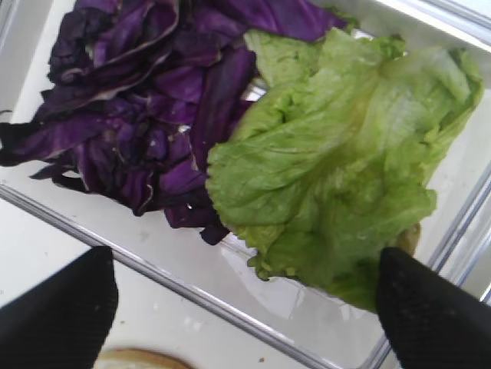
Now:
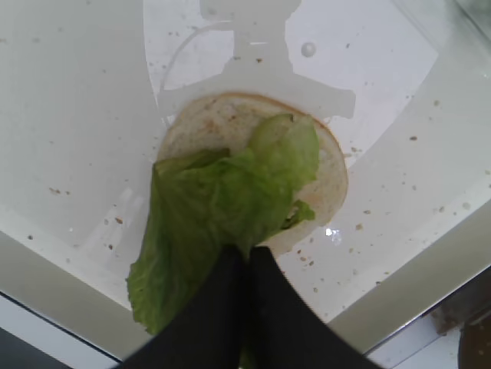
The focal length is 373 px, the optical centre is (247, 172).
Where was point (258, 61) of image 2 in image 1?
[123, 322]
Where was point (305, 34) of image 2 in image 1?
[150, 297]
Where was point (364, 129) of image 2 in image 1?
[220, 358]
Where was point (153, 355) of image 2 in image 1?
on the gripper
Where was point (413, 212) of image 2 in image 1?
out of view
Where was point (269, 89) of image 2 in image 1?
[138, 340]
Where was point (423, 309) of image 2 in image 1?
out of view
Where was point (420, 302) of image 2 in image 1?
out of view
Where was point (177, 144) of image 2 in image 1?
out of view
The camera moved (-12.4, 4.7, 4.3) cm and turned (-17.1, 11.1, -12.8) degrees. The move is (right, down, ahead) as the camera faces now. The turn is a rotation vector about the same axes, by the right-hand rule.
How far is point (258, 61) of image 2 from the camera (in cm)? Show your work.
Match in image 1: (123, 322)
Lens distortion: small
Corrected for the turn = (123, 322) rotated by (17.1, -11.1, 12.8) degrees = (28, 172)
Shift in x = 28 - 258 = -230 px
Pixels from centre = 28 - 247 = -219 px
Depth = (focal length * move right - pixels from centre * move ahead) / shift = (373 * (-12.4) - (-219) * 4.3) / (-230) = (-4625.2 - (-941.7)) / (-230) = -3683.5 / (-230) = 16.0 cm
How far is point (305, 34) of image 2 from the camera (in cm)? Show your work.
Match in image 1: (150, 297)
Lens distortion: small
Corrected for the turn = (150, 297) rotated by (17.1, -11.1, 12.8) degrees = (60, 154)
Shift in x = 60 - 305 = -245 px
Pixels from centre = 60 - 247 = -187 px
Depth = (focal length * move right - pixels from centre * move ahead) / shift = (373 * (-12.4) - (-187) * 4.3) / (-245) = (-4625.2 - (-804.1)) / (-245) = -3821.1 / (-245) = 15.6 cm
